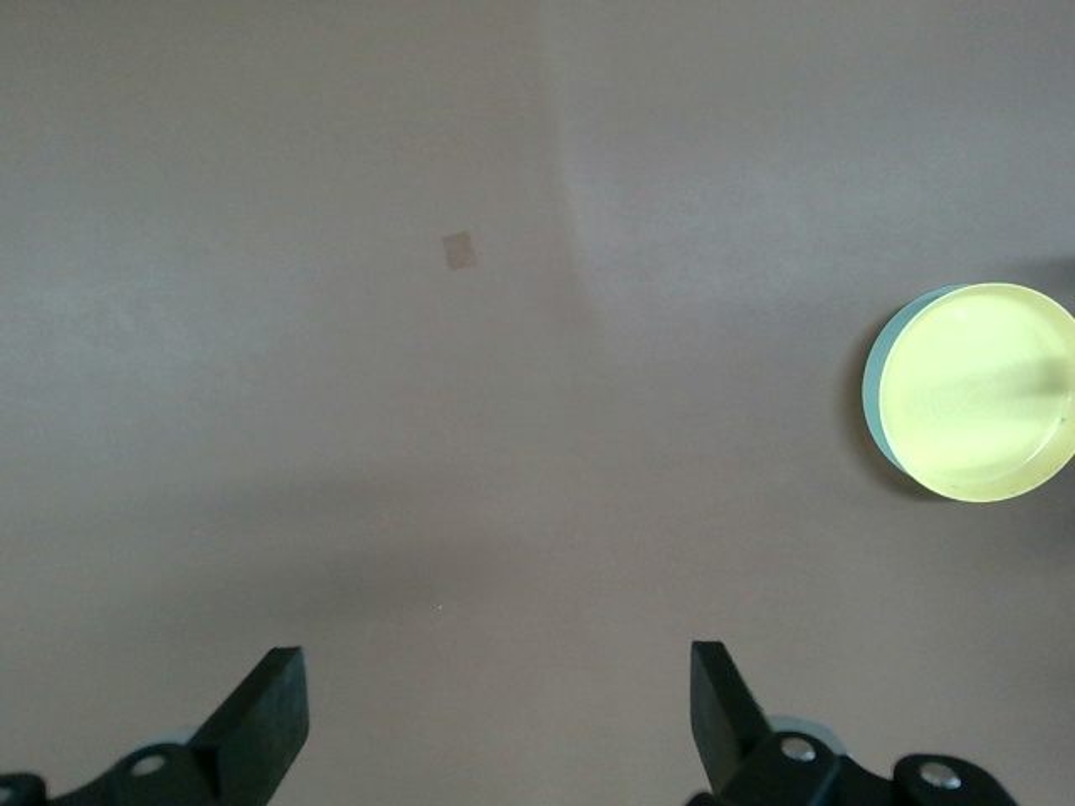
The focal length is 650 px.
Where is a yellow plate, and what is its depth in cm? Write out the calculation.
Pixel: (971, 393)
Edge pixels: (969, 286), (969, 501)
Apparent span = 501 − 286 = 215 px
Real span ≈ 18.7 cm
Distance = focal length × real span ÷ apparent span = 650 × 18.7 ÷ 215 = 56.5 cm
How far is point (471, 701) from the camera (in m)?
0.598
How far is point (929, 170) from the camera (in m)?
0.553
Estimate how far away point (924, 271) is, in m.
0.562
